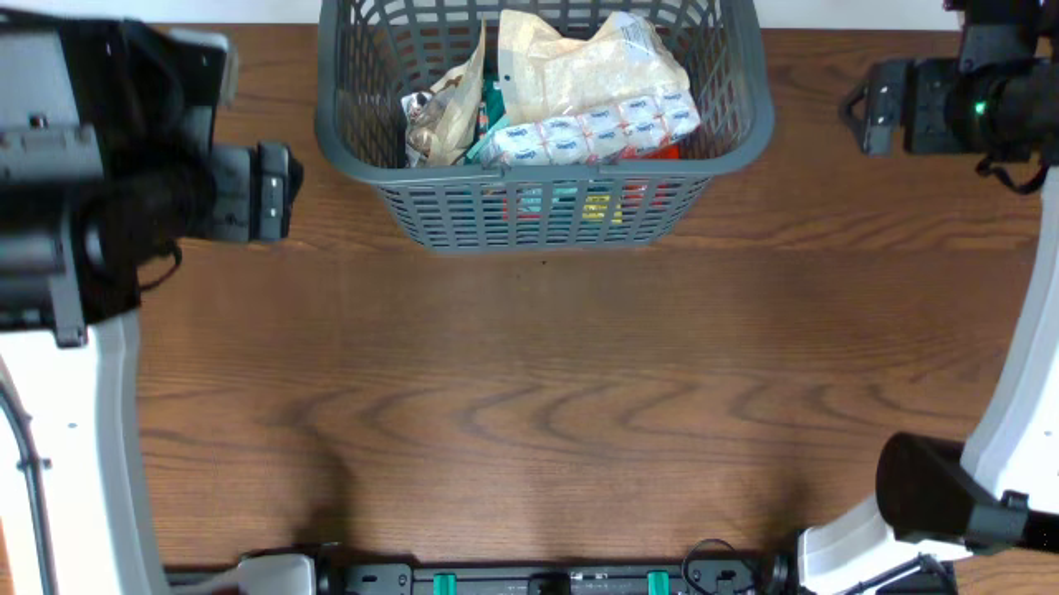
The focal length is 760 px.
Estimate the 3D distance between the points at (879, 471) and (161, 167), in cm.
50.7
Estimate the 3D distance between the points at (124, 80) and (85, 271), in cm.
11.8
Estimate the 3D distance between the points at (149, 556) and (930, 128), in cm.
56.3
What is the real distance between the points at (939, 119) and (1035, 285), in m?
0.164
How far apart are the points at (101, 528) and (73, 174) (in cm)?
17.1
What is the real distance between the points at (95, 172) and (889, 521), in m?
0.516
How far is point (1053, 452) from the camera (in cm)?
40.0
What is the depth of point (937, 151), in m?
0.541
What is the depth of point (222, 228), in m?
0.504
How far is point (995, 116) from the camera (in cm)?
48.3
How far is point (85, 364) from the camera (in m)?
0.333
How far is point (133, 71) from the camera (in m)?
0.396
